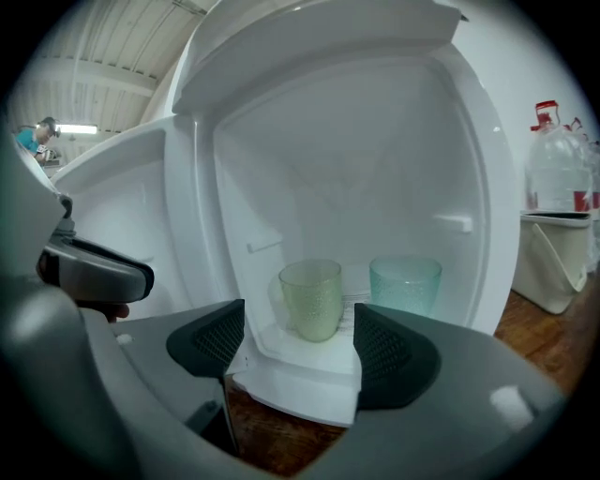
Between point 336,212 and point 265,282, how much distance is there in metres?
0.17

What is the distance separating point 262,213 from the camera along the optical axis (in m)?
0.19

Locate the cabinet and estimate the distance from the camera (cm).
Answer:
(376, 187), 21.7 cm

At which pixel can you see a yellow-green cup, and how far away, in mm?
[313, 297], 141 mm

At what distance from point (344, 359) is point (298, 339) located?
2.61 inches

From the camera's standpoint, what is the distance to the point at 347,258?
0.25 meters

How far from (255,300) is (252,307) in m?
0.01

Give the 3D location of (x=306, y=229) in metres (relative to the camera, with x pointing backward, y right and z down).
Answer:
(-0.270, 0.017, -0.015)

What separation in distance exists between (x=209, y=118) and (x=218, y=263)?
0.551 ft

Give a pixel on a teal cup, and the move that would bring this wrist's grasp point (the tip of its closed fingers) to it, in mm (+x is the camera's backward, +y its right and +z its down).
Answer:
(404, 284), offset (-14, 118, -3)

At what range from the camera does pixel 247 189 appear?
165 millimetres

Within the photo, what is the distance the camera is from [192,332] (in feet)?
0.14

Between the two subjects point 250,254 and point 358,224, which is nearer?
point 250,254

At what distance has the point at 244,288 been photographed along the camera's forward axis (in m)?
0.15

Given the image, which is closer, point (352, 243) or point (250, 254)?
point (250, 254)

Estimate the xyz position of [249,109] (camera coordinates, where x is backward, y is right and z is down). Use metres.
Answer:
(-0.109, -0.048, -0.129)

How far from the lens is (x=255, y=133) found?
0.14 m

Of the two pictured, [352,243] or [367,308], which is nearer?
[367,308]

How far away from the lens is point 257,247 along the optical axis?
178 millimetres

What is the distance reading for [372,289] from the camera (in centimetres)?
15.3
